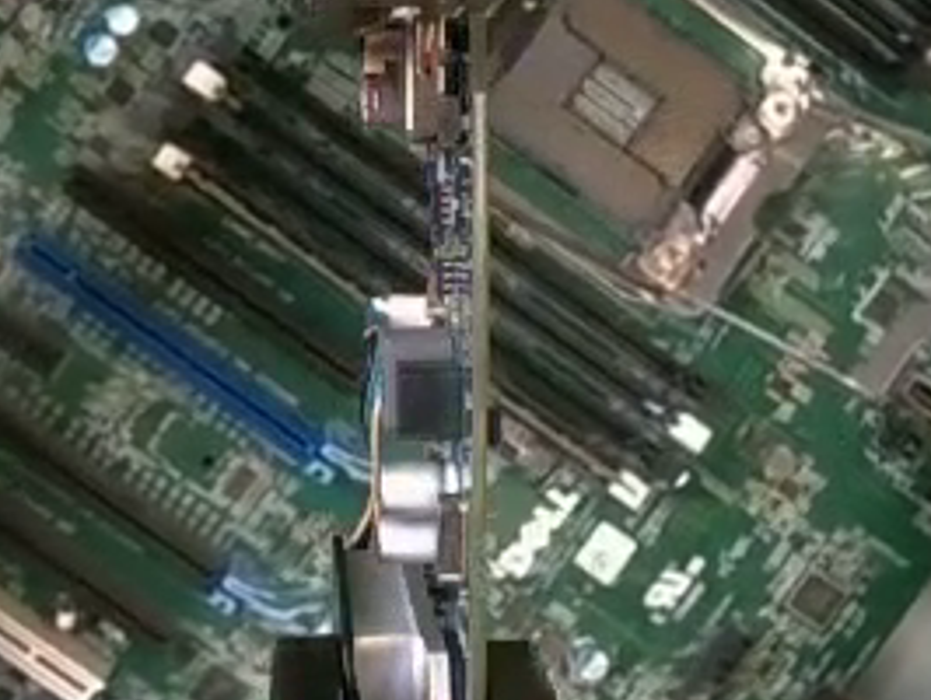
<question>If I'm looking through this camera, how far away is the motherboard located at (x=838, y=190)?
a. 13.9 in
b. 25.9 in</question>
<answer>a.</answer>
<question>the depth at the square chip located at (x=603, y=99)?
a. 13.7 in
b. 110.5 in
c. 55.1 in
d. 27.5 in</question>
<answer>a.</answer>
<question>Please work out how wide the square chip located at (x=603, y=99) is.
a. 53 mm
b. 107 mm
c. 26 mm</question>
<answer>a.</answer>
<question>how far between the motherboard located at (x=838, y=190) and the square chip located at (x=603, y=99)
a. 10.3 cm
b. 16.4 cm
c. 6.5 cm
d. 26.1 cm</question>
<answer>c.</answer>
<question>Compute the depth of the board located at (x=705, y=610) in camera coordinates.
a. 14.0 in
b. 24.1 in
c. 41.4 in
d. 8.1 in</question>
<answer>a.</answer>
